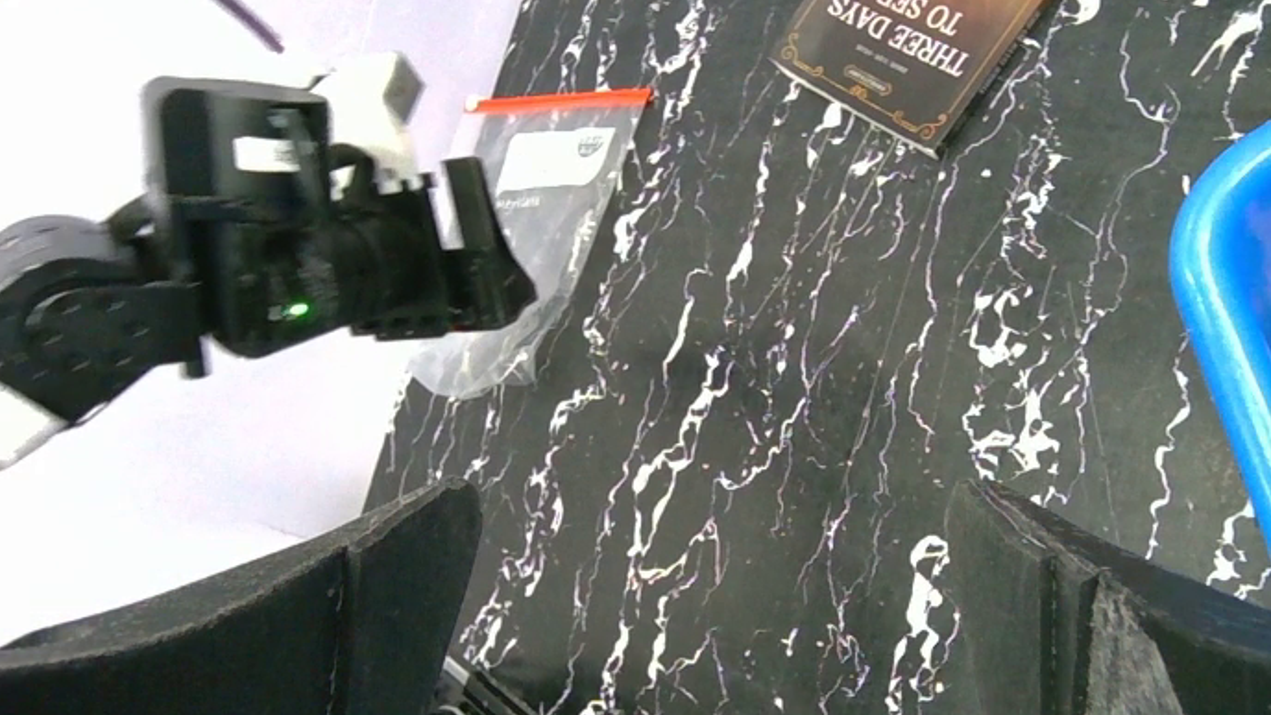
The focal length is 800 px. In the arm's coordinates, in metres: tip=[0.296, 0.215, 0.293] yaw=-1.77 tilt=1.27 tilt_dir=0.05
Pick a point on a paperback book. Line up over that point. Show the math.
Paperback book: at (935, 24)
Spot straight below the gripper: (1110, 582)
Offset right in the picture ≈ -0.047 m
Offset up in the picture ≈ 0.319 m
Picture right, in the arm's axes = (cos(yaw), sin(yaw)) = (cos(-1.77), sin(-1.77)) = (-0.198, -0.980)
Picture up, in the arm's axes = (-sin(yaw), cos(yaw)) = (0.980, -0.198)
Move = offset right * picture right + offset up * picture up = -0.047 * (-0.198, -0.980) + 0.319 * (0.980, -0.198) = (0.322, -0.017) m
Target = tip + move = (0.296, 0.215) + (0.322, -0.017) = (0.618, 0.198) m
Distance to move = sqrt(0.322^2 + (-0.017)^2) = 0.322 m
Lined up before the move (within 0.02 m)? 0.322 >= 0.02, so no
